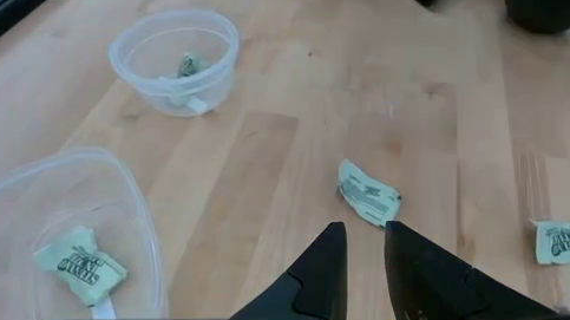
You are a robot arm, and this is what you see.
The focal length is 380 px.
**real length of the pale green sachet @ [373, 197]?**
About 5.1 centimetres.

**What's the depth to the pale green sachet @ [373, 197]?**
Approximately 29.0 centimetres.

